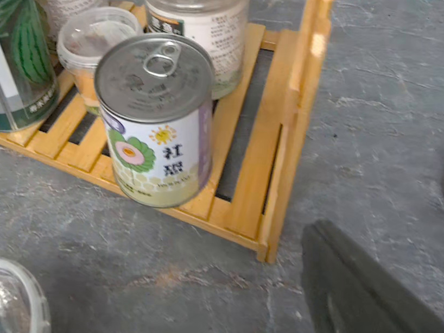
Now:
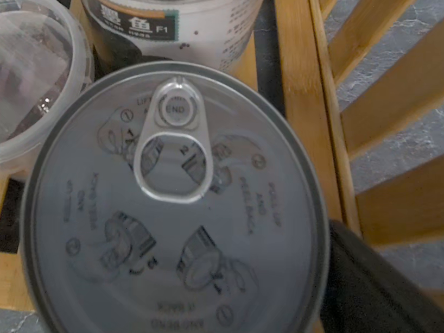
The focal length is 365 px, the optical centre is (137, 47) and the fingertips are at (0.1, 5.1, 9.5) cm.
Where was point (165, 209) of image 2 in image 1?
[151, 76]
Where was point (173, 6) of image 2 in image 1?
[181, 17]
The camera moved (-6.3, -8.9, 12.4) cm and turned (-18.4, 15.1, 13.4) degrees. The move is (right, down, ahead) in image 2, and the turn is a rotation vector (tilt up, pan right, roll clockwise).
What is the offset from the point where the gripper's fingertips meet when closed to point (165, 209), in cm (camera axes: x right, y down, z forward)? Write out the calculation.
Same point in image 1: (151, 76)
Lens distortion: small
Corrected for the turn = (151, 76) rotated by (18.4, -15.1, -13.4) degrees = (45, -36)
Shift in y = -36 - 209 = -245 px
Pixels from centre = -36 - 47 = -83 px
Depth = (focal length · move down - pixels from centre · move ahead) / shift = (365 · (-8.9) - (-83) · 12.4) / (-245) = (-3248.5 - (-1029.2)) / (-245) = -2219.3 / (-245) = 9.1 cm
Right of the camera ≈ 0.7 cm
Down from the camera ≈ 3.8 cm
From the fingertips = (right, down, depth) - fingertips = (0.7, 3.8, 9.1) - (0.1, 5.1, 9.5) = (0.6, -1.3, -0.4) cm
If I closed now, would that point be between the fingertips? maybe
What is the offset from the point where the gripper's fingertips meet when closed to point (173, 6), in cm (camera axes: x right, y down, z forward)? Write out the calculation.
Same point in image 1: (181, 17)
Lens distortion: small
Corrected for the turn = (181, 17) rotated by (18.4, -15.1, -13.4) degrees = (60, -108)
Shift in y = -108 - 6 = -114 px
Pixels from centre = -108 - 47 = -155 px
Depth = (focal length · move down - pixels from centre · move ahead) / shift = (365 · (-8.9) - (-155) · 12.4) / (-114) = (-3248.5 - (-1922)) / (-114) = -1326.5 / (-114) = 11.6 cm
Right of the camera = (x - centre x) · depth / focal length = (173 - 137) · 11.6 / 365 = 1.1 cm
Down from the camera = (y - centre y) · depth / focal length = (6 - 47) · 11.6 / 365 = -1.3 cm
From the fingertips = (right, down, depth) - fingertips = (1.1, -1.3, 11.6) - (0.1, 5.1, 9.5) = (1.0, -6.4, 2.1) cm
If I closed now, would that point be between the fingertips? no
